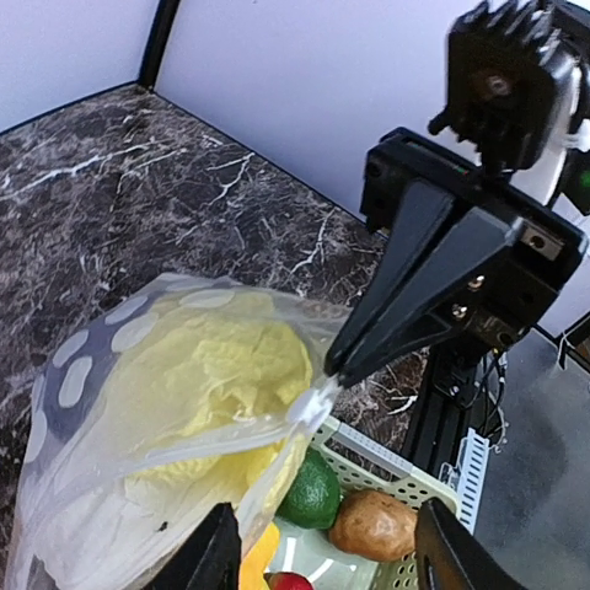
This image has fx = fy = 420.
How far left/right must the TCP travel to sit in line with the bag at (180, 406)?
5.7 centimeters to the left
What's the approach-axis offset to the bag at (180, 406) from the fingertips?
6.1 centimeters
